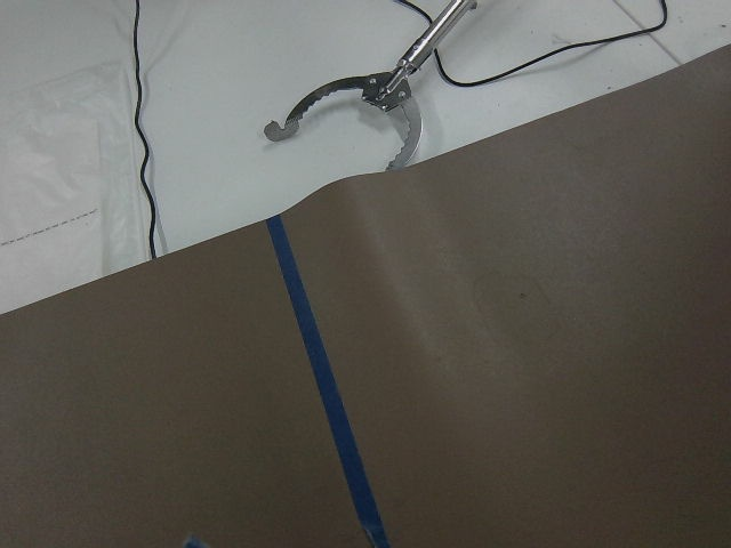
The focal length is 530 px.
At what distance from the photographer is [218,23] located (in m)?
0.641

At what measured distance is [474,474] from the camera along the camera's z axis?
259mm

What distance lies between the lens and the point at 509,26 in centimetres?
56.8

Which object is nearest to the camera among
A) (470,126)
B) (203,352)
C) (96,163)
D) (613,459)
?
(613,459)

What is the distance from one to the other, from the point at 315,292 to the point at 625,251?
0.182 metres

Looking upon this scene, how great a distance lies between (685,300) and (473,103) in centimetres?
30.7

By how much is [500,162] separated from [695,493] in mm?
214

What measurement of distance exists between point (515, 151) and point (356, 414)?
0.658 ft

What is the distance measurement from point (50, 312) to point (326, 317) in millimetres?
182

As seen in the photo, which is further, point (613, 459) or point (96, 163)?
point (96, 163)

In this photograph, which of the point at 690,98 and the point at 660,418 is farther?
the point at 690,98

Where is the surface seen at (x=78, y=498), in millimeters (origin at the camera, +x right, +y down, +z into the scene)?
(-153, 118, 281)

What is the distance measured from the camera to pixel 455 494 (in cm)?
25.6

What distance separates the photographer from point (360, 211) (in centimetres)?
34.2

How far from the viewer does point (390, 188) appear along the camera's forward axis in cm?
34.9

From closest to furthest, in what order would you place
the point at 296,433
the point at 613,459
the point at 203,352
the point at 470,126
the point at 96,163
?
the point at 613,459 < the point at 296,433 < the point at 203,352 < the point at 470,126 < the point at 96,163

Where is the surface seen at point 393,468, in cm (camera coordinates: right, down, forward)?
(1.4, 9.6, 26.5)

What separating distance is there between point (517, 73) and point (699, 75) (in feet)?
0.660

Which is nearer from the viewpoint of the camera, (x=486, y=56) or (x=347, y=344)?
(x=347, y=344)

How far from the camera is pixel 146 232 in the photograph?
49.7 centimetres

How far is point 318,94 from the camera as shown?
530 millimetres

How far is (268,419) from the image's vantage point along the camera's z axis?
287 mm

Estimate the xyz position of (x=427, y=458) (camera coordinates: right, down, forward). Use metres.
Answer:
(0.031, 0.091, 0.265)
